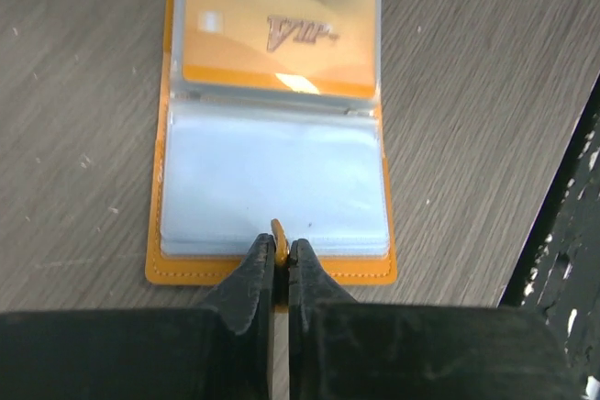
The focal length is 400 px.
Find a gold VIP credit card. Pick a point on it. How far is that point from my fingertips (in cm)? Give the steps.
Where the fingertips would meet: pixel (280, 246), depth ≈ 14.9 cm
Gold VIP credit card: pixel (283, 30), depth ≈ 17.2 cm
Ahead = object depth - fingertip depth = 17.2 - 14.9 = 2.3 cm
Right of the fingertips ≈ 0.1 cm
Down from the fingertips ≈ -9.1 cm
Distance = sqrt(ahead^2 + right^2 + down^2) = sqrt(2.3^2 + 0.1^2 + (-9.1)^2) = 9.4 cm
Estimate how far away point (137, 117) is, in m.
0.168
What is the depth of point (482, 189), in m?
0.202
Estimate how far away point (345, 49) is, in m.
0.177
